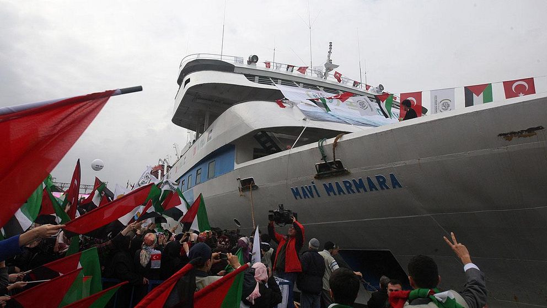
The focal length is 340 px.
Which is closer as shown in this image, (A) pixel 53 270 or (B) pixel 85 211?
(A) pixel 53 270

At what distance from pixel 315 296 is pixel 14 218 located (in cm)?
391

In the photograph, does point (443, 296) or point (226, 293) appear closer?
point (443, 296)

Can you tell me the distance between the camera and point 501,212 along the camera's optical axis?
5.41 metres

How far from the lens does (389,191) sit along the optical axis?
253 inches

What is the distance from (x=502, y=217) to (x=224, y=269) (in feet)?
14.5

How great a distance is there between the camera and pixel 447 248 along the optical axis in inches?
244

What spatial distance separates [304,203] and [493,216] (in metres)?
3.79

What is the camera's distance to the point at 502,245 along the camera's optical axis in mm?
5633

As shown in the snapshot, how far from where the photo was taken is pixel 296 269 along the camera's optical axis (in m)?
5.09

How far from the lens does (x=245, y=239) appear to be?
6.02m

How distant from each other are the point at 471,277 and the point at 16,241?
3257mm

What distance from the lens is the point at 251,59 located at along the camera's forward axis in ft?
48.5

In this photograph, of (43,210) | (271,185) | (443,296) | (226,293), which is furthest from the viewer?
(271,185)

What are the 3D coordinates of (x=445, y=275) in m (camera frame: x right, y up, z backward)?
(3.22, -2.26, -6.39)

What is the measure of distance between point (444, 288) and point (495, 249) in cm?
129

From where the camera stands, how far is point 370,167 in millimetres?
6613

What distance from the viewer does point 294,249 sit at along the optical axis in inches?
212

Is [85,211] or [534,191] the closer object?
[534,191]

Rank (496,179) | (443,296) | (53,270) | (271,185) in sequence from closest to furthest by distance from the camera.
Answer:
(443,296) → (53,270) → (496,179) → (271,185)

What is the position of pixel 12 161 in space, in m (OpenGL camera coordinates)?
(-1.73, -0.05, -2.27)

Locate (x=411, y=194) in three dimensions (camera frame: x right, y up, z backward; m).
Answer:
(2.49, -0.73, -6.19)

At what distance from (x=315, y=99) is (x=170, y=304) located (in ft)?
24.1
